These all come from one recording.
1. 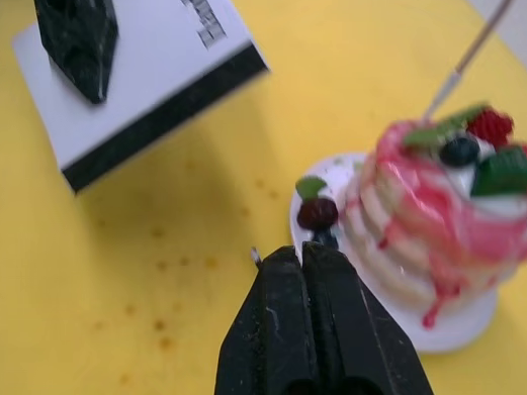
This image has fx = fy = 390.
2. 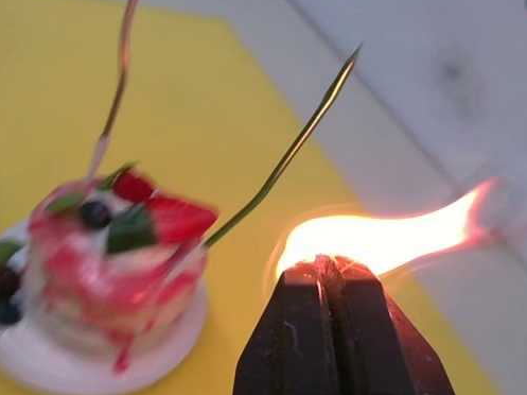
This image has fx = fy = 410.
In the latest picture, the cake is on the left.
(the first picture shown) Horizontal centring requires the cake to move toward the left.
